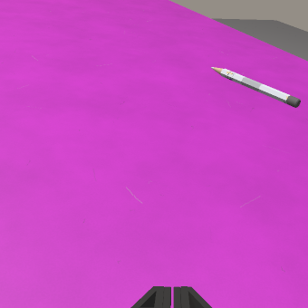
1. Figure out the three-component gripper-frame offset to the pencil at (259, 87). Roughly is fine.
10 centimetres right; 12 centimetres up; 30 centimetres forward
